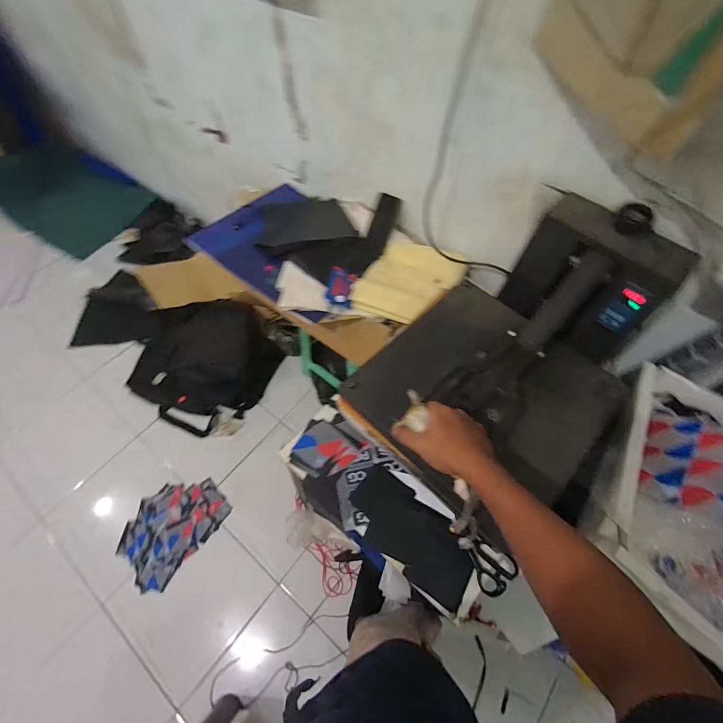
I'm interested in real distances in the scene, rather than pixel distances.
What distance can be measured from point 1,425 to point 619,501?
2050 millimetres

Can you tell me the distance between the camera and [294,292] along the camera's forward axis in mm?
981

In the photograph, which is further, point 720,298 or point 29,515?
point 29,515

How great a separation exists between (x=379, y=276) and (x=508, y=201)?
1.192ft

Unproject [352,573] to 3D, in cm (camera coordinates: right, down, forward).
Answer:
(-3.0, 68.9, 118.8)

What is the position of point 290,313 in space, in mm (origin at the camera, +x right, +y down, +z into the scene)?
(-187, -128, 966)

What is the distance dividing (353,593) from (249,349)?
0.995 meters

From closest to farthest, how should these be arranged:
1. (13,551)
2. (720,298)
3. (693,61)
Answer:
(693,61) < (720,298) < (13,551)

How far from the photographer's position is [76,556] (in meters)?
1.206

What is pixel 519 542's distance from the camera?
0.388 meters

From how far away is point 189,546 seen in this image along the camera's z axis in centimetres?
123.8

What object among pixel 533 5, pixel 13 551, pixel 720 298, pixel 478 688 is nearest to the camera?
pixel 533 5

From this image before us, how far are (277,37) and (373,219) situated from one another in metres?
0.500

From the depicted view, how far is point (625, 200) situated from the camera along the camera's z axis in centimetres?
66.2

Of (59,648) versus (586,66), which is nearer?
(586,66)

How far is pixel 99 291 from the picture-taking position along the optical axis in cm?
184.3

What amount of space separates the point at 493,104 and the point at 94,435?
1691 millimetres

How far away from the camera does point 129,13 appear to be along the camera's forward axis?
1205 mm

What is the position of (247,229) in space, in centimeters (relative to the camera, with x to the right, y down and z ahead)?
(-35.3, -40.9, 113.2)

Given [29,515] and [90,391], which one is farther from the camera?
[90,391]

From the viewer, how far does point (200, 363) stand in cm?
153.4

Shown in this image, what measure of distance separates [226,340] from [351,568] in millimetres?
1011

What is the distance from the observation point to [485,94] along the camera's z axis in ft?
2.371
